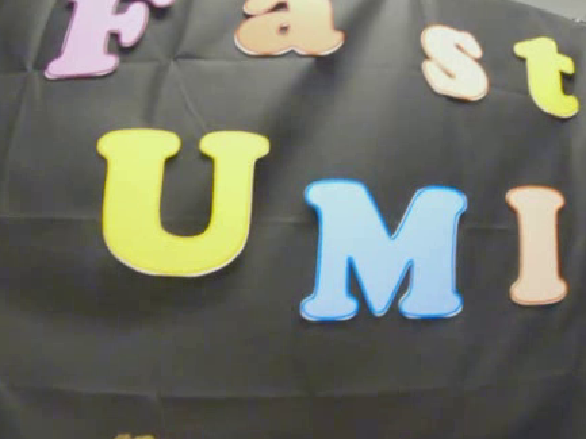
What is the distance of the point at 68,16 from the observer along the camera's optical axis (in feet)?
2.98

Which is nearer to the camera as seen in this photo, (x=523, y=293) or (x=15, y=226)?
(x=15, y=226)

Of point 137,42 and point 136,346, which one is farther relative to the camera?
point 137,42

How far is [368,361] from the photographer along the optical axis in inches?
34.43

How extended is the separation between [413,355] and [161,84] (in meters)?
0.90

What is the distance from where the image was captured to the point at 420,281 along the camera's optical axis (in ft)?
2.97

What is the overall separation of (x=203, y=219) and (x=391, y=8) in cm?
77.4

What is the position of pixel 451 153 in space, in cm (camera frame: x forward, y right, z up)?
(94.8, 36.7, 18.0)

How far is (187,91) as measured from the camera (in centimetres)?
91.8

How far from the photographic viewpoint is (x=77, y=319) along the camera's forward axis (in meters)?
0.81

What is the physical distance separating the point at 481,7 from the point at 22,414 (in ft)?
5.52

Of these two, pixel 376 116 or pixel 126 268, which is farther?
pixel 376 116

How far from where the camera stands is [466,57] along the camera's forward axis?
0.98 metres

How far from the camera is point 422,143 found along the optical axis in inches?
37.15

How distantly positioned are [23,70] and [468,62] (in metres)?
1.11

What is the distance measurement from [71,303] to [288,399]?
525mm

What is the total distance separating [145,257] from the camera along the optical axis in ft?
2.77

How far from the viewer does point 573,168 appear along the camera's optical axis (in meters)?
0.97

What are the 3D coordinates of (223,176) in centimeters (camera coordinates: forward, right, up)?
(89.3, -14.3, 10.5)

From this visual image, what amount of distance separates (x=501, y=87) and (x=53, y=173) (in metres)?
1.10

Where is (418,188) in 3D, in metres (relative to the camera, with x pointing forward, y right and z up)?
(0.933, 0.280, 0.082)
